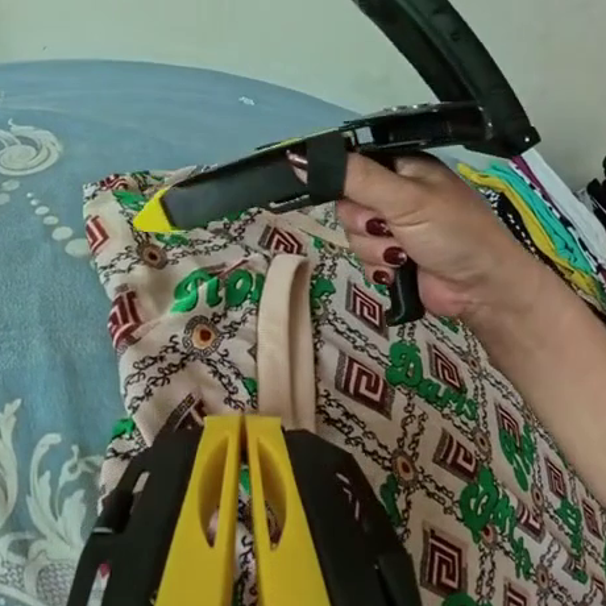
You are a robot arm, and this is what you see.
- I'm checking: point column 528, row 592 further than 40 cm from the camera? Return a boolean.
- false
